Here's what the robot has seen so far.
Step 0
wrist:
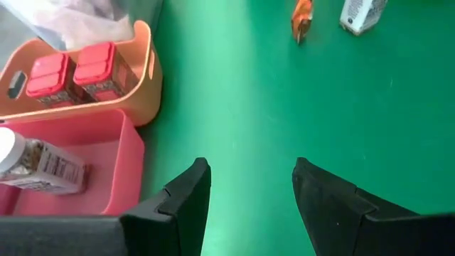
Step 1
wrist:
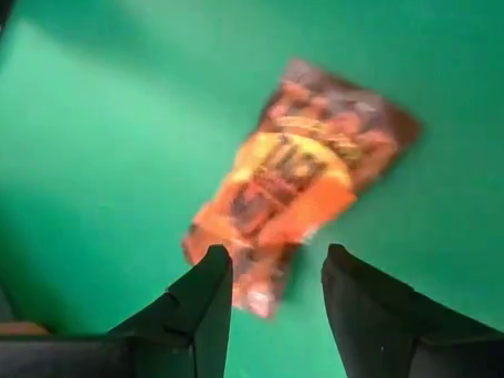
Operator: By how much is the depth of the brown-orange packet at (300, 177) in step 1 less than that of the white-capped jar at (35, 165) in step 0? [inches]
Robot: 3.0
